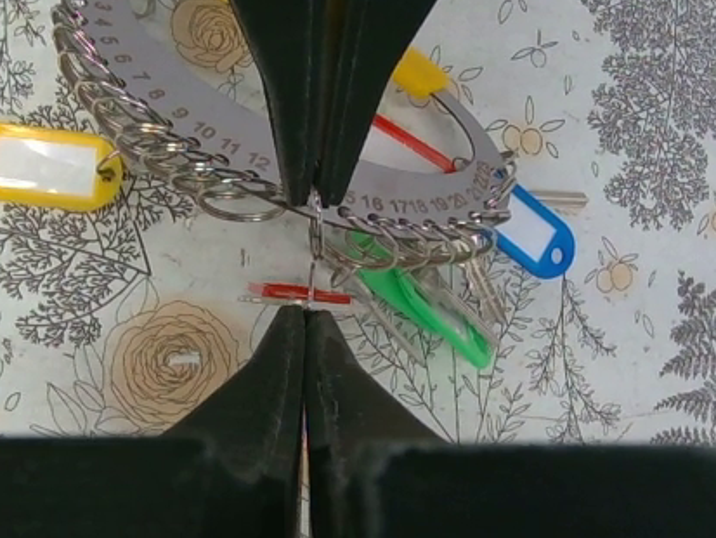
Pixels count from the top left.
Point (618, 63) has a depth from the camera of 261 mm.
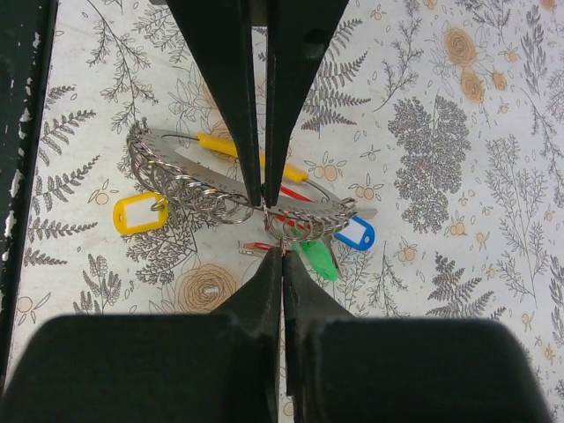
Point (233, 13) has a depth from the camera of 87 mm.
